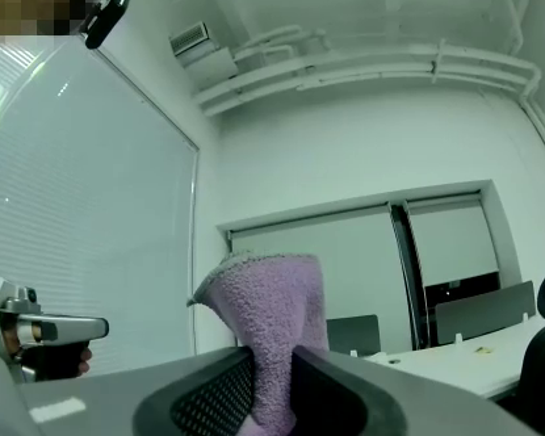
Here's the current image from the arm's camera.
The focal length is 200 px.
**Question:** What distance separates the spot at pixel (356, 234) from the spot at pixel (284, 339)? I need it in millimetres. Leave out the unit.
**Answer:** 1436

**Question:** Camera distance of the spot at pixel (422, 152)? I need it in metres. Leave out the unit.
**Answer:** 1.305

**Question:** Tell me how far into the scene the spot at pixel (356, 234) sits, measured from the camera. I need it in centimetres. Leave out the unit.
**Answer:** 138.8

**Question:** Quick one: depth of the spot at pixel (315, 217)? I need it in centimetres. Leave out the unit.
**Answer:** 152.9

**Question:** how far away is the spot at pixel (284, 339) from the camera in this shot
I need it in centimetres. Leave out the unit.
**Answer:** 8.9

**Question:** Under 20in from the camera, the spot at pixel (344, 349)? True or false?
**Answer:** false

